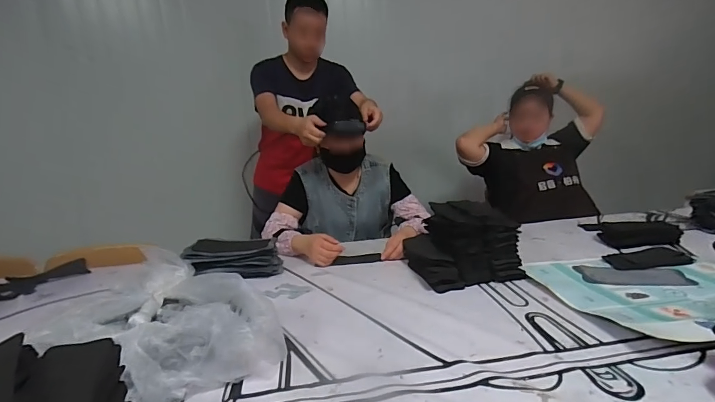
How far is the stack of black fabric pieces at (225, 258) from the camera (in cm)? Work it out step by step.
Opposite edges: (181, 258), (280, 258)
Real span ≈ 25.6 cm
Span in the image = 280 - 181 = 99 px
Focal length ≈ 390 px
Distance = focal length * real span / span in the image = 390 * 25.6 / 99 = 100.8 cm
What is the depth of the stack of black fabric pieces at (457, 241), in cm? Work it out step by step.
Opposite edges: (403, 246), (517, 246)
Real span ≈ 28.6 cm
Span in the image = 517 - 403 = 114 px
Distance = focal length * real span / span in the image = 390 * 28.6 / 114 = 97.8 cm
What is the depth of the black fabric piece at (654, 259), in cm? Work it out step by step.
Opposite edges: (606, 263), (687, 254)
Real span ≈ 19.2 cm
Span in the image = sqrt((687 - 606)^2 + (263 - 254)^2) = 81 px
Distance = focal length * real span / span in the image = 390 * 19.2 / 81 = 92.4 cm
